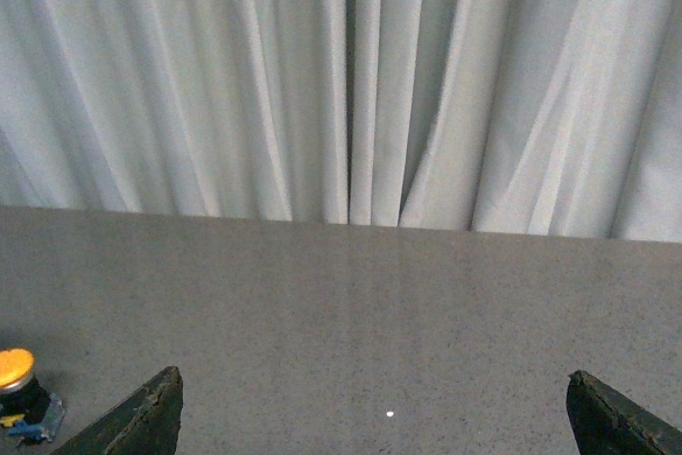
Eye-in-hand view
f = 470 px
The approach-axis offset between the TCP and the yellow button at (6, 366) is 18.9 cm.
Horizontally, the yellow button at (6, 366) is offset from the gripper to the left.
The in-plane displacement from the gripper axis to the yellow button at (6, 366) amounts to 25.7 cm left and 16.0 cm down.
